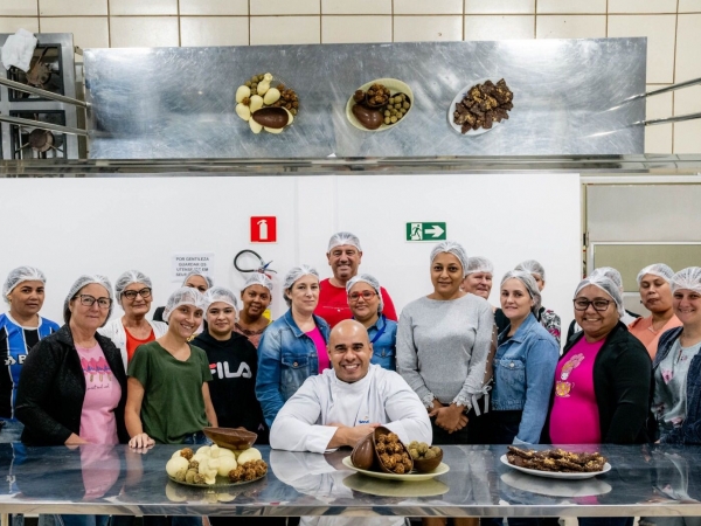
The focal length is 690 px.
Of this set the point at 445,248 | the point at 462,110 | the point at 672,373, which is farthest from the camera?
the point at 462,110

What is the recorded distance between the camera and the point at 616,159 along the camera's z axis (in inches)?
88.9

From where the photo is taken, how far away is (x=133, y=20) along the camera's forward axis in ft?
13.8

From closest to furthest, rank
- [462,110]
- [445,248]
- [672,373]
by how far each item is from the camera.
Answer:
[672,373] → [445,248] → [462,110]

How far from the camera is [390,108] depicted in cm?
391

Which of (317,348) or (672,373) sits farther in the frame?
(317,348)

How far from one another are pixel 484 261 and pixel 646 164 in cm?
141

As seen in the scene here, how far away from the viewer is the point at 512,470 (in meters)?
2.17

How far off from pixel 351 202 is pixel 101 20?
1971 millimetres

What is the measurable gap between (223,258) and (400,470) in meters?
1.91

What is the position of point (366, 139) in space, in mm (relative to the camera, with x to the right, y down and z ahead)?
(90, -702, 3951)

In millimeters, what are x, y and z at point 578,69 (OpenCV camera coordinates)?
(1301, -1101, 3949)

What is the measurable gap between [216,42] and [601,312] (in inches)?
109

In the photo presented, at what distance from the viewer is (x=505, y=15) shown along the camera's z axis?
4184 millimetres

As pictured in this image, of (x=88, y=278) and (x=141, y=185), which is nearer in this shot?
(x=88, y=278)

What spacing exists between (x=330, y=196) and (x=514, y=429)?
1495 mm

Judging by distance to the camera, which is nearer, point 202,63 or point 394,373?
point 394,373

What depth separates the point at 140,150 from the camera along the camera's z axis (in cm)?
401

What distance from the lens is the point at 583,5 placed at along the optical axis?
417 cm

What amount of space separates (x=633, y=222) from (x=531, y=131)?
0.82 metres

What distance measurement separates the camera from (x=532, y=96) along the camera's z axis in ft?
13.0

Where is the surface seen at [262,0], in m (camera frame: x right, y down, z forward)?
(-0.53, -1.58, 4.17)

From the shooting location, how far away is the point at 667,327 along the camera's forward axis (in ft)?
10.1
